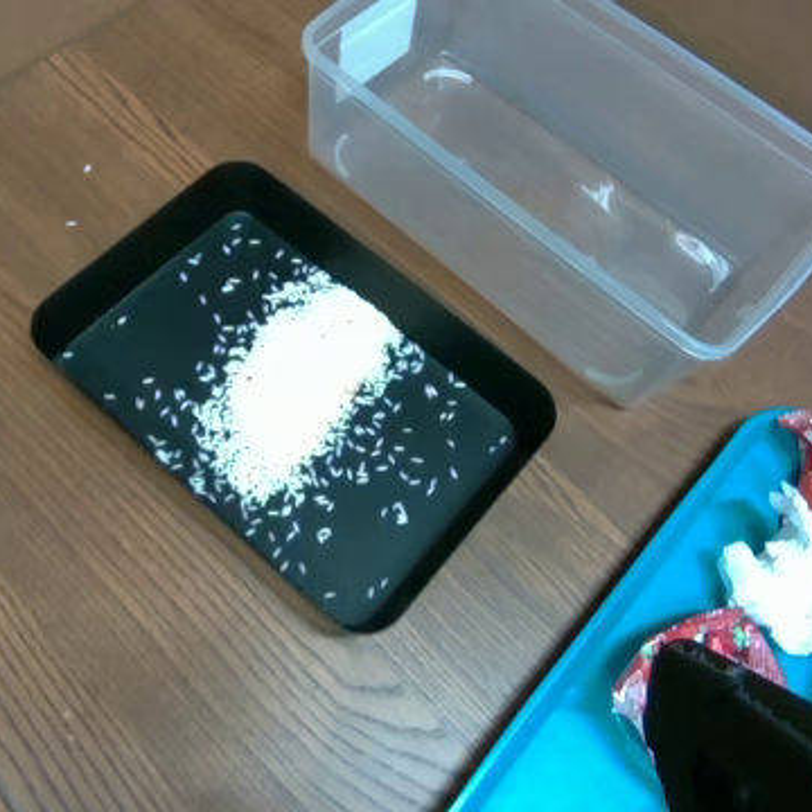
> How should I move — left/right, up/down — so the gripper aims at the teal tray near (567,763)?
139 millimetres right; 263 millimetres down
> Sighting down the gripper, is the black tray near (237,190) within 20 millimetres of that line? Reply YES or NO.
NO
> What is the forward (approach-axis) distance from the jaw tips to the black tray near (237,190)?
436 millimetres
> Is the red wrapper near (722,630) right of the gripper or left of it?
Right
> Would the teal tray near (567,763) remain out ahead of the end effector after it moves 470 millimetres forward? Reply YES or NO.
NO
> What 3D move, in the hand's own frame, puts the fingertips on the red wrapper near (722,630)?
227 millimetres right; 208 millimetres down; 229 millimetres forward
